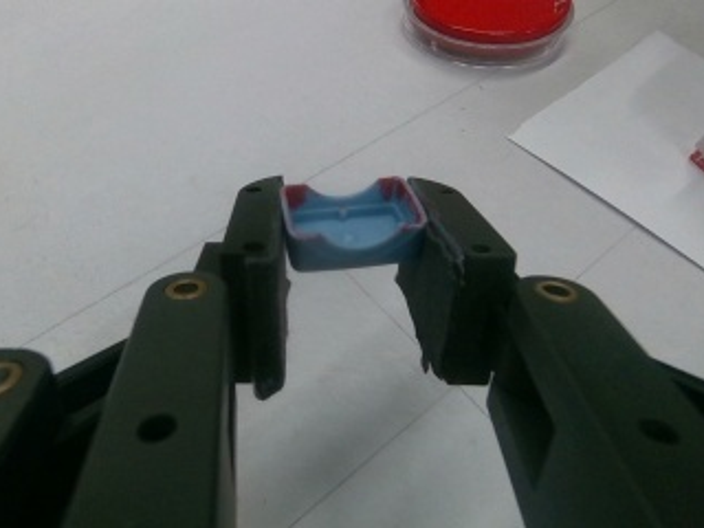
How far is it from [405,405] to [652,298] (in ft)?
0.291

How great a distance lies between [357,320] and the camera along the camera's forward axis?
15.2 cm

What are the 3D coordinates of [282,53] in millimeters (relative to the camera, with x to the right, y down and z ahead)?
(-35, -104, 235)

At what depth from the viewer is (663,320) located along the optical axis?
6.13 inches

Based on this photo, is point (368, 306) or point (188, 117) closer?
point (368, 306)

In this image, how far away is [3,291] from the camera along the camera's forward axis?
15.3 centimetres

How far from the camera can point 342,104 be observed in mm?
213

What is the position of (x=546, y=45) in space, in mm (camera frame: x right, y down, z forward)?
(89, -102, 228)

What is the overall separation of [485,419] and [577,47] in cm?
19.4

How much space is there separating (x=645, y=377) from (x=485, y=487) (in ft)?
0.258

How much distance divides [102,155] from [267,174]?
72 mm

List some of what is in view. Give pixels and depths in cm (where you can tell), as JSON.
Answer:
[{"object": "paper", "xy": [658, 188], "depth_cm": 18.7}, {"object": "small blue cap", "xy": [346, 225]}]

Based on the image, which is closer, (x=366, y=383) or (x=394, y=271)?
(x=366, y=383)

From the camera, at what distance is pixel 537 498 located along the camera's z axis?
6.9cm

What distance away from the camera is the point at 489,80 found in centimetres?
22.4

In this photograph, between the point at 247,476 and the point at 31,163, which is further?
the point at 31,163

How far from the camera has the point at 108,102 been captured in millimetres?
211

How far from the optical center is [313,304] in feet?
0.508
